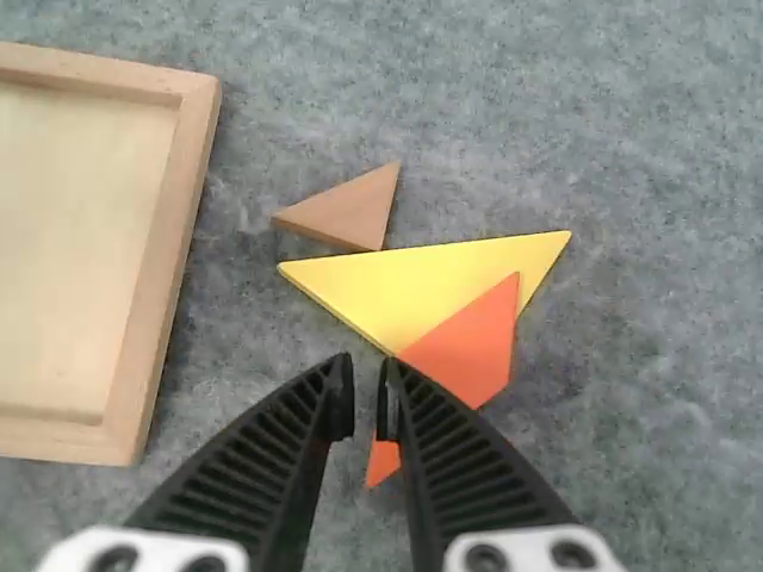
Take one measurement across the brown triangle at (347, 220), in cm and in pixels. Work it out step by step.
Actual size ≈ 2.2 cm
Edge pixels: (333, 187), (360, 251)
Size in pixels = sqrt((360 - 333)^2 + (251 - 187)^2) = 69 px
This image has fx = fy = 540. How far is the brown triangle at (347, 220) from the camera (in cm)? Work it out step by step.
Distance = focal length * actual size / size in pixels = 540 * 2.2 / 69 = 17.2 cm
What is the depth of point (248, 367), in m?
0.158
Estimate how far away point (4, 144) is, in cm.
16.5
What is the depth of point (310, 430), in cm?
10.2
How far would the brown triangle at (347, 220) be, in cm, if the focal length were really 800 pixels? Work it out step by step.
Distance = focal length * actual size / size in pixels = 800 * 2.2 / 69 = 25.5 cm
